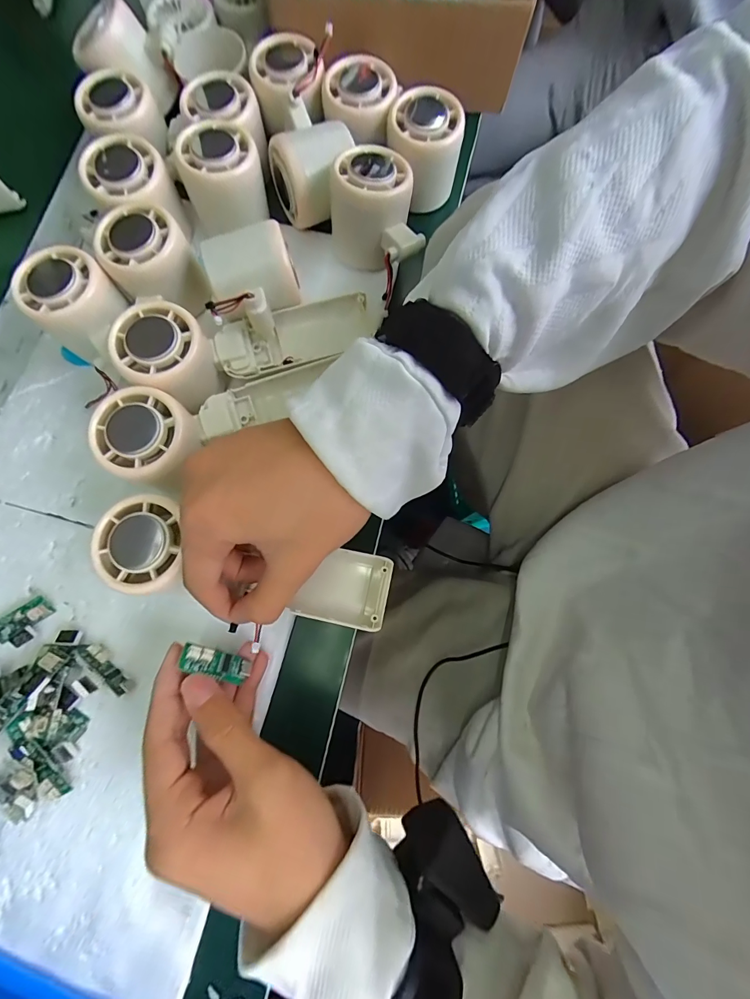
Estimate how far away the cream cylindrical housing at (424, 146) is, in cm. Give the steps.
Edge pixels: (425, 85), (425, 213)
Actual size ≈ 9.9 cm
Size in the image = 213 − 85 = 128 px
Focal length ≈ 390 px
Depth = focal length × actual size ÷ size in the image = 390 × 9.9 ÷ 128 = 30.2 cm
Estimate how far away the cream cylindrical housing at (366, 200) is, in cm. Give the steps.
Edge pixels: (371, 144), (371, 271)
Actual size ≈ 9.1 cm
Size in the image = 271 − 144 = 127 px
Depth = focal length × actual size ÷ size in the image = 390 × 9.1 ÷ 127 = 27.9 cm
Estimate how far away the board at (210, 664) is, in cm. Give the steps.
Edge pixels: (180, 657), (250, 673)
Actual size ≈ 4.1 cm
Size in the image = √((250 − 180)² + (673 − 657)²) = 72 px
Depth = focal length × actual size ÷ size in the image = 390 × 4.1 ÷ 72 = 22.2 cm
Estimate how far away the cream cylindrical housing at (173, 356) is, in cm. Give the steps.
Edge pixels: (110, 330), (223, 384)
Actual size ≈ 8.1 cm
Size in the image = √((223 − 110)² + (384 − 330)²) = 125 px
Depth = focal length × actual size ÷ size in the image = 390 × 8.1 ÷ 125 = 25.3 cm
